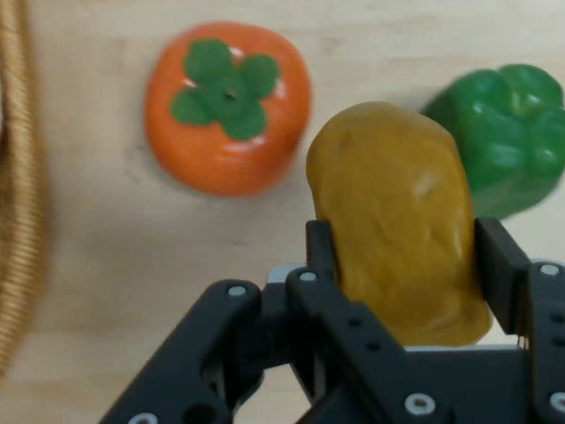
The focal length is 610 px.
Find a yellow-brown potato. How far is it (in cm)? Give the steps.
Location: (387, 178)
Endpoints: (335, 243), (471, 210)
Size in pixels = √((471 − 335)² + (243 − 210)²) = 140 px
Physical size ≈ 4.3 cm
Distance from the camera = focal length × physical size / size in pixels = 610 × 4.3 / 140 = 18.7 cm
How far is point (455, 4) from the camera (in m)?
0.365
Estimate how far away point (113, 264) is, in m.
0.327
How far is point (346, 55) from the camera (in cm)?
35.7
